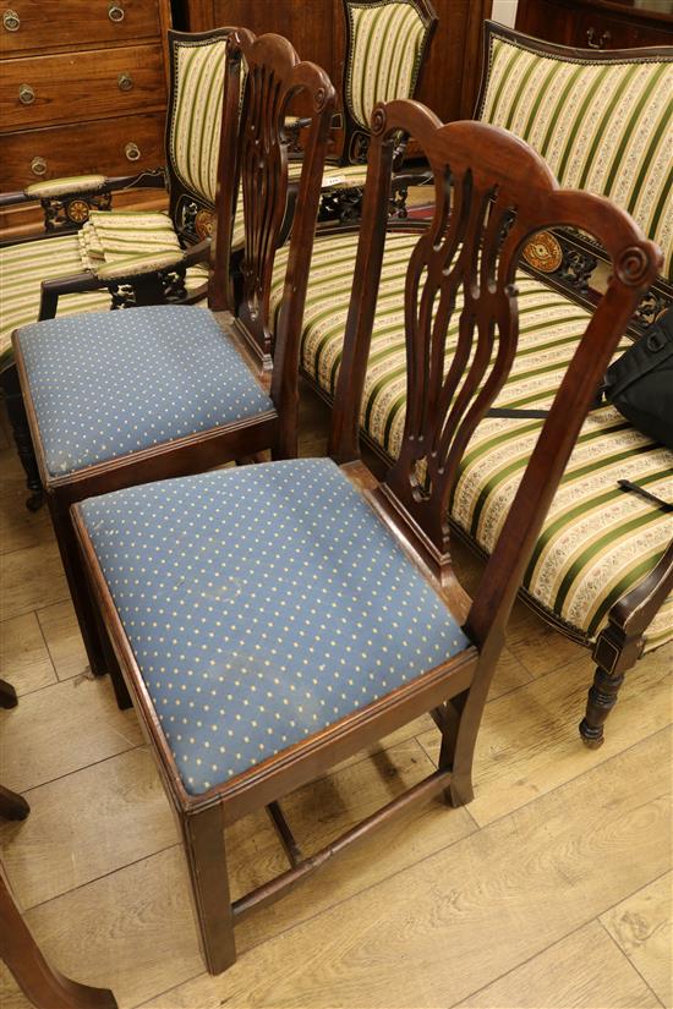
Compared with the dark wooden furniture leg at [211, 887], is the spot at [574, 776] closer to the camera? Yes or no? No.
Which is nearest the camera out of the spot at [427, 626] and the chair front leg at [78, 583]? The spot at [427, 626].
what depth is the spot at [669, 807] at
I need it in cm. Somewhere near 230.1 cm.
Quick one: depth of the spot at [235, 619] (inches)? The depth is 70.7 in.
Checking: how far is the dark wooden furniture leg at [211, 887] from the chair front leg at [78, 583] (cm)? Around 75.8 cm, point to point.
